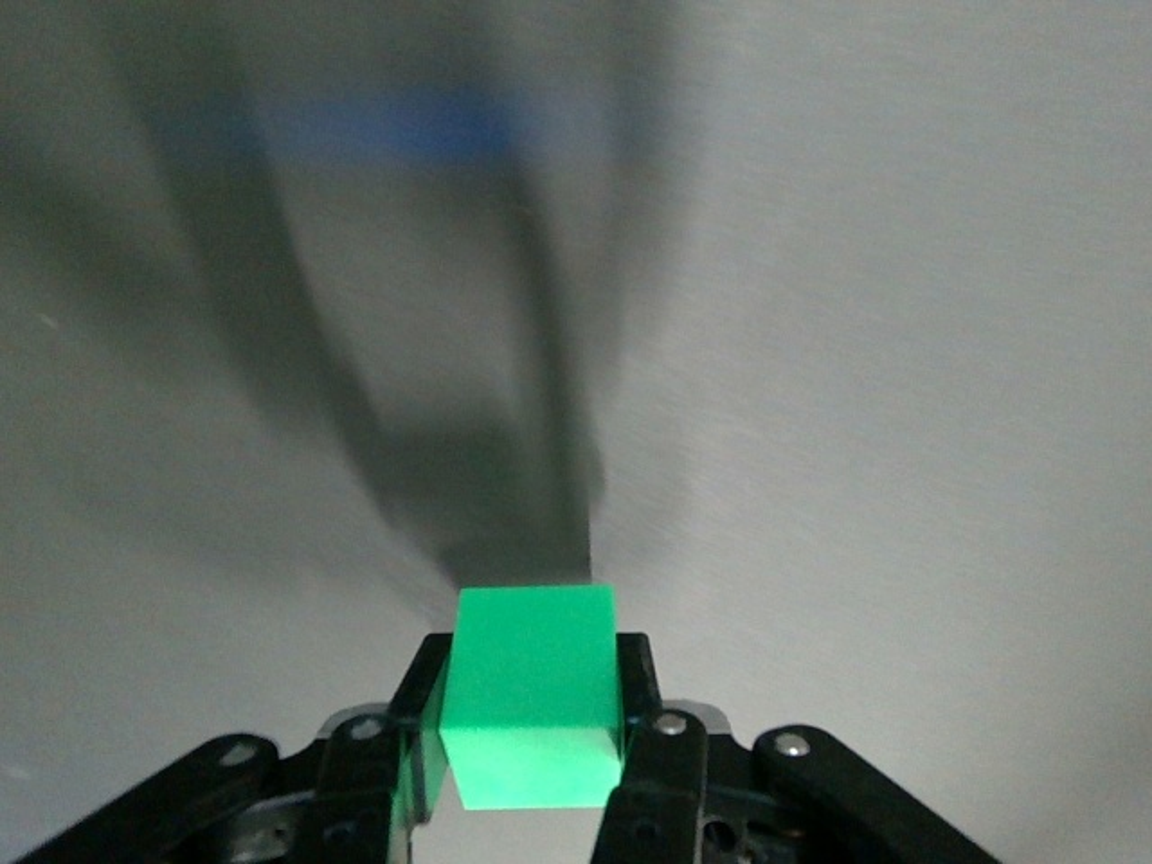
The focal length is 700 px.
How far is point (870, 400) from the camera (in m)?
0.146
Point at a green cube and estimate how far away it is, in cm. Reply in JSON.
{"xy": [530, 701], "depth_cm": 13.5}
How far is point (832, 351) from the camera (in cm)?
13.8
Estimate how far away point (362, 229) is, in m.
0.117
